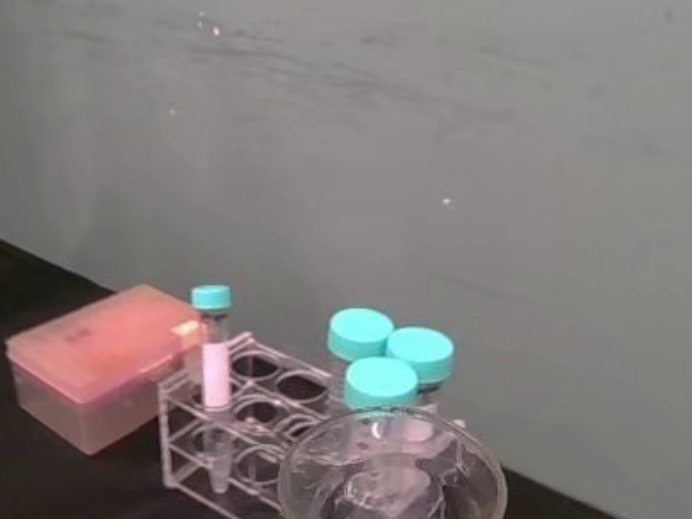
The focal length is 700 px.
camera depth of the spot at (132, 375) = 45 centimetres
closer to viewer the spot at (646, 181) vs the spot at (437, 270) = The spot at (646, 181)
the spot at (34, 271) distance to camera = 66 centimetres
extra camera distance the spot at (482, 330) compared to the spot at (346, 443) = 61 centimetres
Euclidean distance the spot at (482, 330) to the spot at (646, 181) = 24 centimetres
the spot at (2, 362) depth estimate = 53 centimetres
